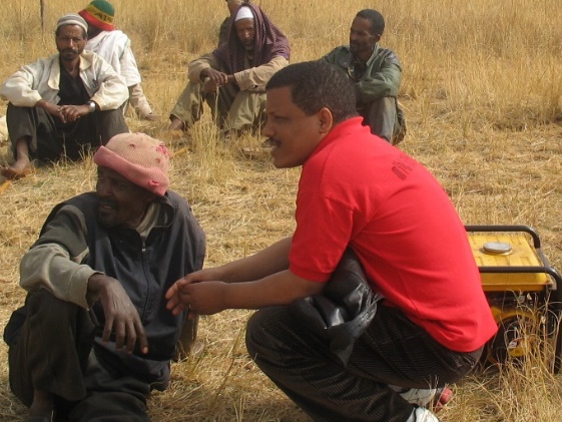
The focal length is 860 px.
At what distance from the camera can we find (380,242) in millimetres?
2578

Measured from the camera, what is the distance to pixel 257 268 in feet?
9.70

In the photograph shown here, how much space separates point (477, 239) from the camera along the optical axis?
12.2 ft

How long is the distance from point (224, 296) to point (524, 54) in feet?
25.4

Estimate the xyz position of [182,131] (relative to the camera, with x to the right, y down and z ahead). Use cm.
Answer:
(-82, -68, 742)

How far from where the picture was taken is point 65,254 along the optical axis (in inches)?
115

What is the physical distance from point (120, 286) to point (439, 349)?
1.02 m

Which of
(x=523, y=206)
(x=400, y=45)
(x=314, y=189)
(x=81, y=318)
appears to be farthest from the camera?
(x=400, y=45)

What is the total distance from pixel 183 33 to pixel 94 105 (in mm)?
6159

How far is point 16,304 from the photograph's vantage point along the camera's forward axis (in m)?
4.30

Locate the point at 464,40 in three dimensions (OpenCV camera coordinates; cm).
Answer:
(238, -221, 1087)

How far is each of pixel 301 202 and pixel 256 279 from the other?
1.58 ft

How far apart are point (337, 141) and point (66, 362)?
45.5 inches

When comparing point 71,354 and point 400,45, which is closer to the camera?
point 71,354

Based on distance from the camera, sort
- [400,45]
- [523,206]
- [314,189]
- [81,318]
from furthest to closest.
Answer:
[400,45], [523,206], [81,318], [314,189]

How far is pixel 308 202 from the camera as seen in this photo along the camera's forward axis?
2.54 m

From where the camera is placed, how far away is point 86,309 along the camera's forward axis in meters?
2.91

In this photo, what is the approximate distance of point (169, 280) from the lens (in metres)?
3.17

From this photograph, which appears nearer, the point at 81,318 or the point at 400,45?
the point at 81,318

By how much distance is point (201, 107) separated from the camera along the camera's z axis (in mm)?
7503

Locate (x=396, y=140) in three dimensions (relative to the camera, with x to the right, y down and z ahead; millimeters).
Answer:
(915, -555, 6782)

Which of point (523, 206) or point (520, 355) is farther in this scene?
point (523, 206)

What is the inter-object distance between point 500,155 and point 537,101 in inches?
55.5
